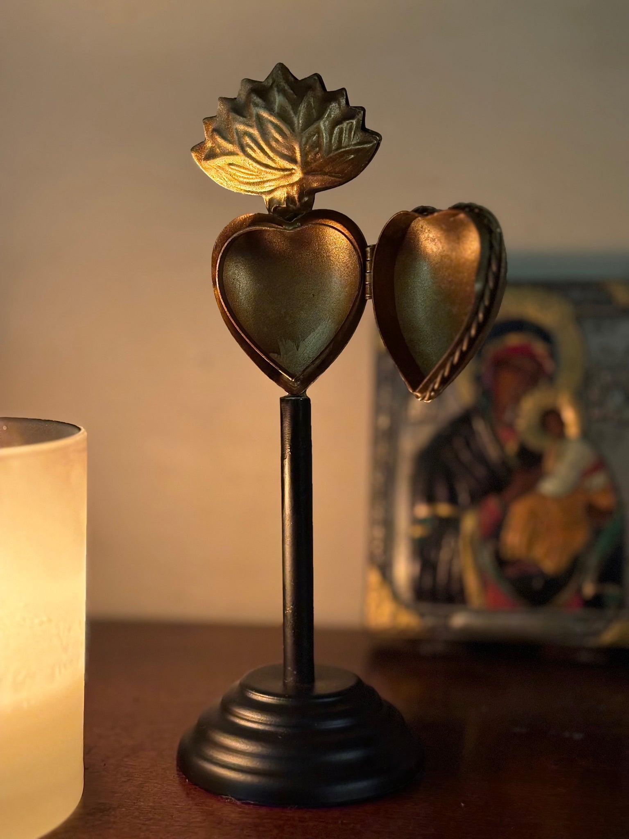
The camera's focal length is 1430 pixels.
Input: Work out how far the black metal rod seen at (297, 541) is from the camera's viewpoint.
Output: ~47.9cm
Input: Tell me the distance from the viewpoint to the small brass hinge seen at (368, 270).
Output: ~46.4cm
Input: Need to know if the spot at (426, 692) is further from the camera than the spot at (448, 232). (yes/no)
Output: yes
